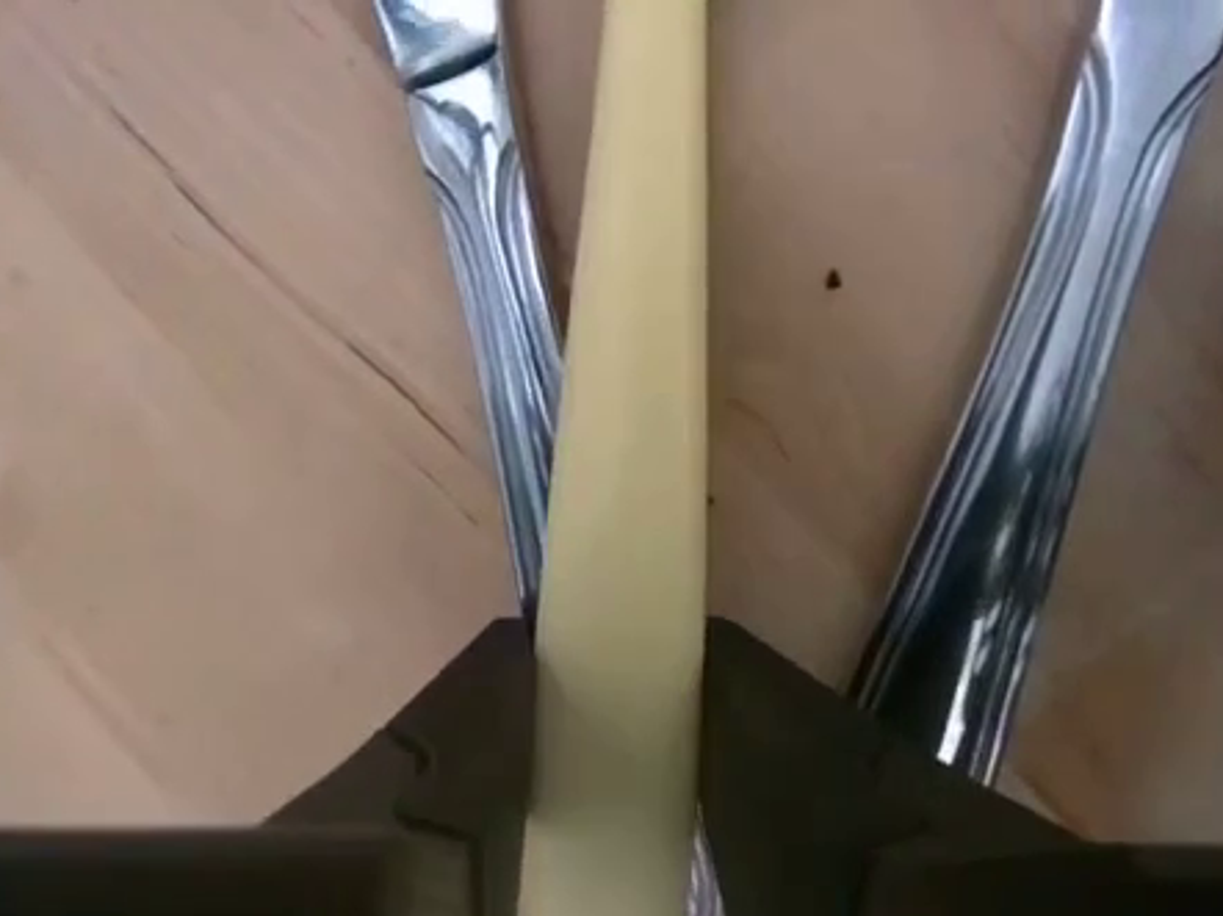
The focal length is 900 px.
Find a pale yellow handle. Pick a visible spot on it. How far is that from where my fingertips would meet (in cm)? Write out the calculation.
Where the fingertips would meet: at (628, 657), depth ≈ 10.9 cm
Pale yellow handle: at (623, 563), depth ≈ 8.7 cm
Ahead = object depth - fingertip depth = 8.7 - 10.9 = -2.2 cm
Right of the fingertips ≈ -0.3 cm
Down from the fingertips ≈ -1.3 cm
Straight-line distance = √(ahead² + right² + down²) = √((-2.2)² + (-0.3)² + (-1.3)²) = 2.6 cm
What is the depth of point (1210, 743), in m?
0.098
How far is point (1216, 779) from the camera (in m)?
0.099
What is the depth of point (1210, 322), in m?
0.089
